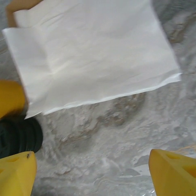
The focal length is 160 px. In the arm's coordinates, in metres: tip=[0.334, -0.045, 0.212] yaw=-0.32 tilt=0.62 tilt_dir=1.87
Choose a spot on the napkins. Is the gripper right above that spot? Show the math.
Napkins: at (90, 49)
Spot straight below the gripper: (135, 123)
Gap right in the image: about -0.065 m
Gap up in the image: about 0.127 m
Image right, in the arm's axes = (cos(yaw), sin(yaw)) = (cos(-0.32), sin(-0.32)) = (0.949, -0.315)
Image up, in the arm's axes = (-sin(yaw), cos(yaw)) = (0.315, 0.949)
Move = gap right * image right + gap up * image up = -0.065 * (0.949, -0.315) + 0.127 * (0.315, 0.949) = (-0.022, 0.141) m
Goal = tip + move = (0.334, -0.045) + (-0.022, 0.141) = (0.312, 0.096) m
Distance to move = sqrt((-0.022)^2 + 0.141^2) = 0.143 m
Lined up (within 0.02 m)? 0.143 >= 0.02, so no
